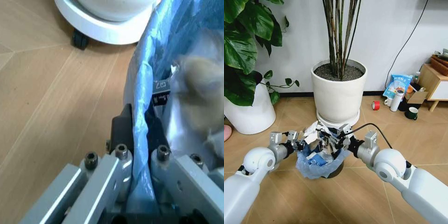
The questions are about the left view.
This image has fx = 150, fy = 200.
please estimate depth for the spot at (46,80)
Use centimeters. About 47.0 centimeters.
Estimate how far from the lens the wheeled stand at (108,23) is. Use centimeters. About 46.3 centimeters.
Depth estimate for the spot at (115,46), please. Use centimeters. About 57.8 centimeters.
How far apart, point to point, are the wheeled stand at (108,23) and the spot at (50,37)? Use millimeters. About 212 millimeters.
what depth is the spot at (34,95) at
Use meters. About 0.445 meters.
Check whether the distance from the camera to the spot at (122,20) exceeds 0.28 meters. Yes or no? Yes.
